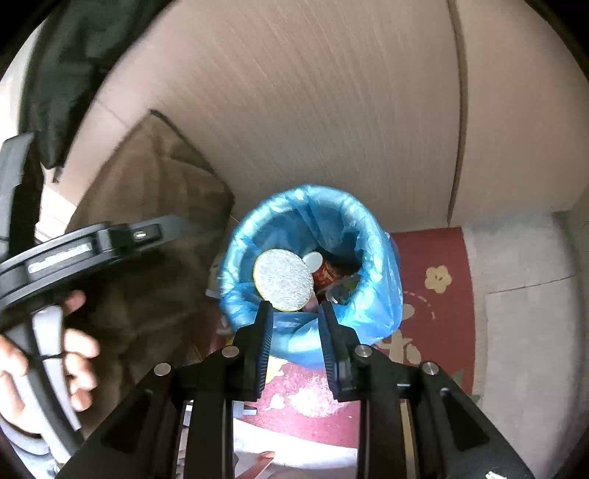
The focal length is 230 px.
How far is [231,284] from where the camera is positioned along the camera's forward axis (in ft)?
1.013

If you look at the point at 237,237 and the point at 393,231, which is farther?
the point at 393,231

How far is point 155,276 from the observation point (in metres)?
0.224

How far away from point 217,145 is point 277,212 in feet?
0.451

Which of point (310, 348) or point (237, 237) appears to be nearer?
point (310, 348)

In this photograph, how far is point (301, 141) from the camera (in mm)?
280

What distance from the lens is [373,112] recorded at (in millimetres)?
225

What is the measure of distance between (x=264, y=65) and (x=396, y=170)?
0.766 feet

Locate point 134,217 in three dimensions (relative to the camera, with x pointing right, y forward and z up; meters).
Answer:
(-0.179, 0.207, 0.035)

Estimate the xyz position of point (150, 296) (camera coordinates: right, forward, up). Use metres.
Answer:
(-0.159, 0.213, -0.052)

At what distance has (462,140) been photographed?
0.218 m

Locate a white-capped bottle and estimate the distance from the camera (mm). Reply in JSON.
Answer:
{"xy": [313, 261], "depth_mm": 398}

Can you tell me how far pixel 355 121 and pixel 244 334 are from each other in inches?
10.35

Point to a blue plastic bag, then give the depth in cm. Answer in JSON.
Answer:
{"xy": [383, 258], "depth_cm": 22.9}

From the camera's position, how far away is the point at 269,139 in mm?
281

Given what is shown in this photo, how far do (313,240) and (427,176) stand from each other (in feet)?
0.730

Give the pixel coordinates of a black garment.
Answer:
(63, 66)

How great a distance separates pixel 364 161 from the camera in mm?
297

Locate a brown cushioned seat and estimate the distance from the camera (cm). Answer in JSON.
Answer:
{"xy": [161, 178], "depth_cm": 24.2}

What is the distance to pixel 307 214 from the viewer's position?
13.54 inches

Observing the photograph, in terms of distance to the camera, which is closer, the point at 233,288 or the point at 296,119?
the point at 296,119
